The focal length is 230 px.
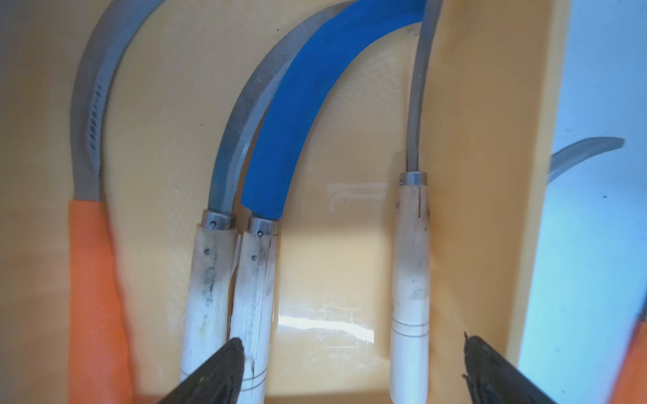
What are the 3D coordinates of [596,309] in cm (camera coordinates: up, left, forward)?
(-7.1, -20.4, 17.6)

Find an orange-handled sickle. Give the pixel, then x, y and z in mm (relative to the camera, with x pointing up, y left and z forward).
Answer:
(95,297), at (-45, 136, 128)

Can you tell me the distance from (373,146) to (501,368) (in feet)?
0.37

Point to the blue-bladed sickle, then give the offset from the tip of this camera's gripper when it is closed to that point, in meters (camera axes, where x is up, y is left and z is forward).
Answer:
[297, 122], offset (0.097, 0.022, 0.032)

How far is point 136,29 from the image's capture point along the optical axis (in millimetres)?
121

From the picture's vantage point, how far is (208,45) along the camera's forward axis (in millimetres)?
124

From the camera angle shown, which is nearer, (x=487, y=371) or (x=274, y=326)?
(x=487, y=371)

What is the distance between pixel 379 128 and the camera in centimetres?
14.1

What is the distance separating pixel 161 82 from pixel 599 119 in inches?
11.22

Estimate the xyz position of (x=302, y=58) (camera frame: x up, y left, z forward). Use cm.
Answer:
(7.7, 1.8, 12.1)

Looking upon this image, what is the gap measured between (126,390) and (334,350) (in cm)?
12.9

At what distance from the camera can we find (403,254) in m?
0.14

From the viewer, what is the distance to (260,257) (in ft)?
0.43

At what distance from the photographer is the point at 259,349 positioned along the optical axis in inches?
5.29

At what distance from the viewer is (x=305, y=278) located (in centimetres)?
15.0

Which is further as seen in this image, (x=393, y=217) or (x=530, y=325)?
(x=530, y=325)

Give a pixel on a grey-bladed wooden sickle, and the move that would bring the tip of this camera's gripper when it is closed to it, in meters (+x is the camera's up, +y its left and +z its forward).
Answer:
(209, 290), offset (0.009, 0.071, 0.032)

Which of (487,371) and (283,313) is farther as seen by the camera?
(283,313)

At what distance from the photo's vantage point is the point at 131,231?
13.2 centimetres

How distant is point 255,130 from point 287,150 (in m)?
0.02
